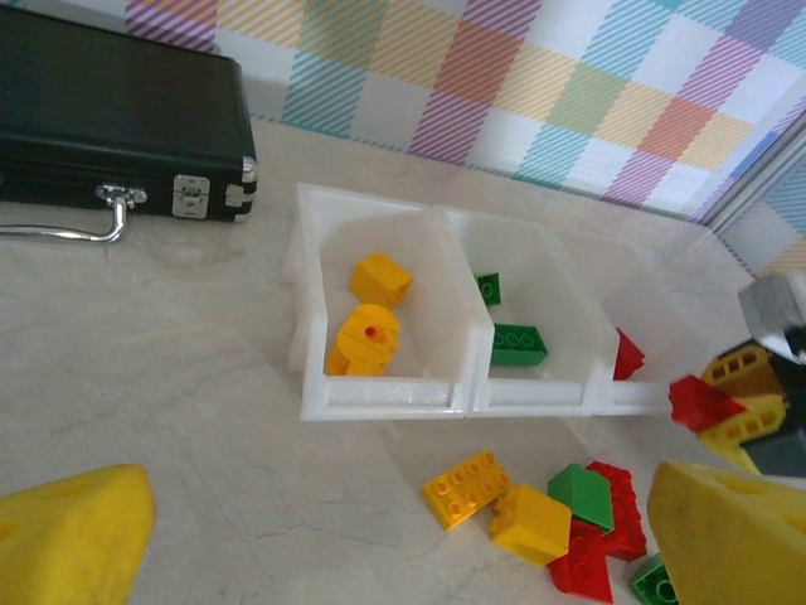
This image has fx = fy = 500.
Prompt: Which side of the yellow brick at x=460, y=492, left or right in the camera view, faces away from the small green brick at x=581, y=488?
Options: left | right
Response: left

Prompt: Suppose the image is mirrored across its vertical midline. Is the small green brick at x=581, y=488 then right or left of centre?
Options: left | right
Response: left

